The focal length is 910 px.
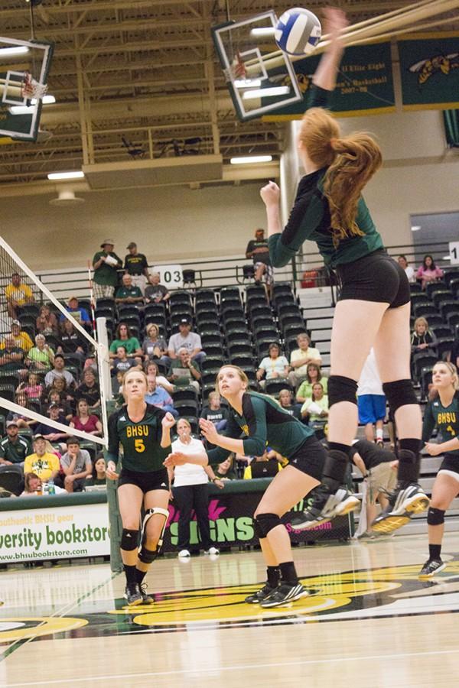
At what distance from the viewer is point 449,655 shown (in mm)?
3861

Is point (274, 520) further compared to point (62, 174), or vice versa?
point (62, 174)

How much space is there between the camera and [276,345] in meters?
15.3

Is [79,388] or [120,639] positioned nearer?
[120,639]

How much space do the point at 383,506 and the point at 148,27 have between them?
1689 cm

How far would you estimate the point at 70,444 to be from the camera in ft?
41.3

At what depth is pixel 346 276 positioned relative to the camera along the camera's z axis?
3822mm

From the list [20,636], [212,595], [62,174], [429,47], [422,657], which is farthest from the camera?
[62,174]

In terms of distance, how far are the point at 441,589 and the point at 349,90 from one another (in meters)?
12.6

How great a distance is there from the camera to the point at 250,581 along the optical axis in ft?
25.8

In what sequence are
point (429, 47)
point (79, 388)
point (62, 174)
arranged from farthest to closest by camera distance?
1. point (62, 174)
2. point (429, 47)
3. point (79, 388)

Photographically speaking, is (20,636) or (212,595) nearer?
(20,636)

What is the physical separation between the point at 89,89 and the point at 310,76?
7185 mm

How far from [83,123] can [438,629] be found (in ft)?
61.9

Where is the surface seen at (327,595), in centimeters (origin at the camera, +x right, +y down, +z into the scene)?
(68, 176, 636)

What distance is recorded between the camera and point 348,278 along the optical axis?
3.81m

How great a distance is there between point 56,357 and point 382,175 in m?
11.0

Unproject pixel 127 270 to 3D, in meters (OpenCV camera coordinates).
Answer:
(-2.21, -1.60, 19.69)

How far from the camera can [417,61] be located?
57.2 ft

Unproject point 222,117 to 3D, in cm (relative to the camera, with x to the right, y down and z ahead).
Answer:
(-20, -617, 2470)

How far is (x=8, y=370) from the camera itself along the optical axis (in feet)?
38.1

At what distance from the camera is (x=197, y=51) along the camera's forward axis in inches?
846

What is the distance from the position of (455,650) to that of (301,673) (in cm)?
72
